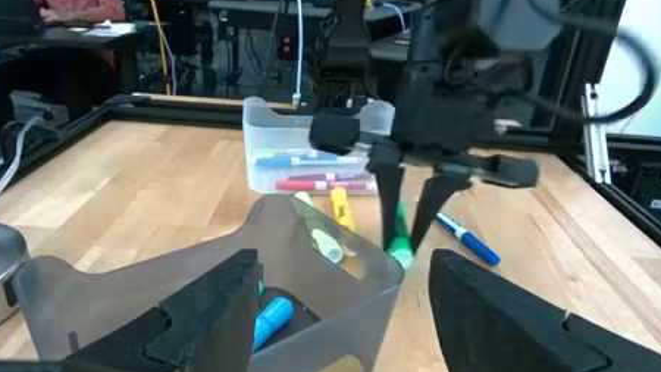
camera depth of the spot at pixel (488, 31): 29 cm.
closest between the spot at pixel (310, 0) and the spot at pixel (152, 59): The spot at pixel (310, 0).
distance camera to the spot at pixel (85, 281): 29 cm.
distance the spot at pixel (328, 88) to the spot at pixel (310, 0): 61 cm.
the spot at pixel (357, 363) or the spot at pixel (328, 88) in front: The spot at pixel (357, 363).
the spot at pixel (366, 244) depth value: 31 cm.
